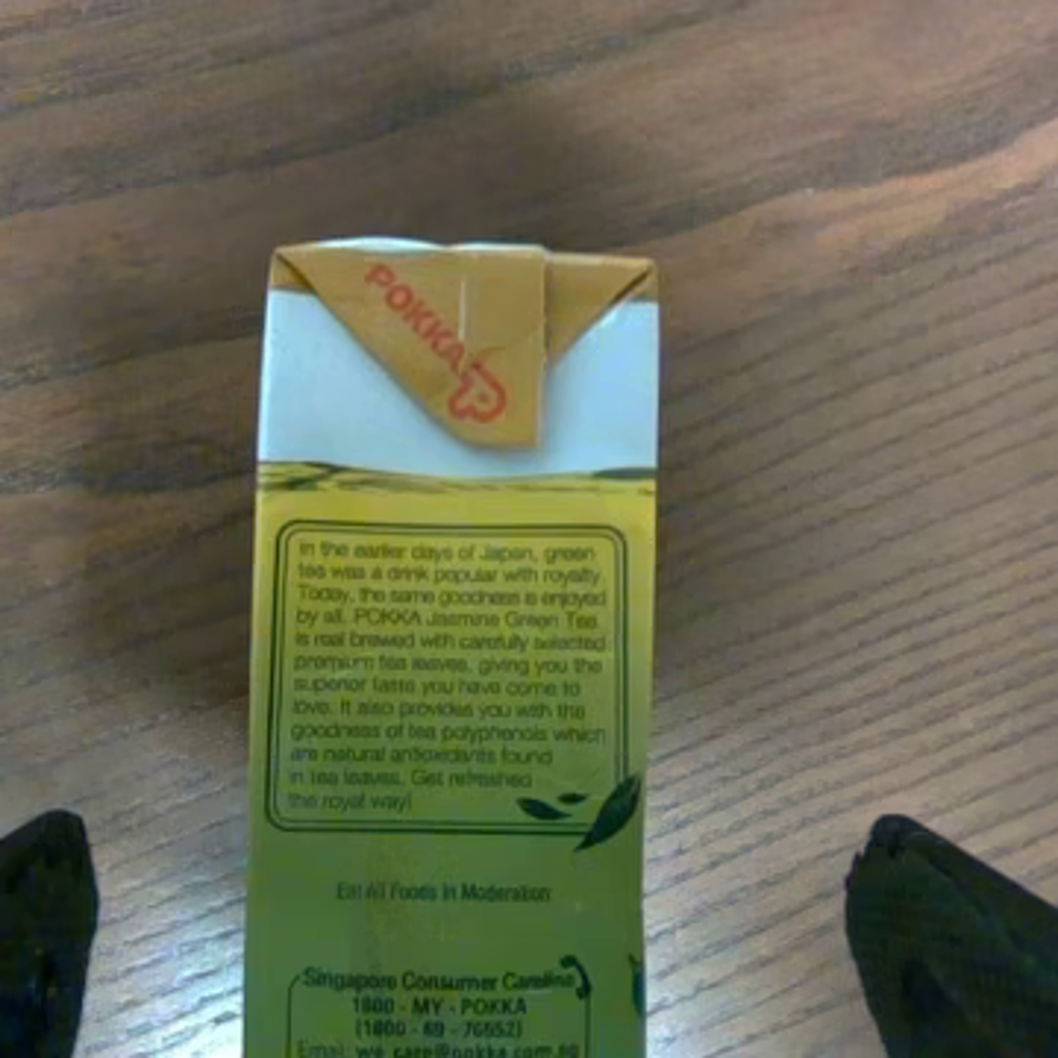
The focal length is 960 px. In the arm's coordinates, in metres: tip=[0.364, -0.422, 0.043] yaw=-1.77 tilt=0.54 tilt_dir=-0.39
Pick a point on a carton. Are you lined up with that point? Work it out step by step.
Carton: at (462, 357)
Spot straight below the gripper: (456, 868)
Offset right in the image ≈ -0.001 m
Offset up in the image ≈ 0.050 m
Image right, in the arm's axes = (cos(yaw), sin(yaw)) = (cos(-1.77), sin(-1.77)) = (-0.198, -0.980)
Image up, in the arm's axes = (-sin(yaw), cos(yaw)) = (0.980, -0.198)
Move = offset right · image right + offset up · image up = -0.001 · (-0.198, -0.980) + 0.050 · (0.980, -0.198) = (0.049, -0.009) m
Target = tip + move = (0.364, -0.422) + (0.049, -0.009) = (0.413, -0.431) m
Length of the move = √(0.049² + (-0.009)²) = 0.050 m
Lined up (within 0.02 m)? 0.050 ≥ 0.02, so no
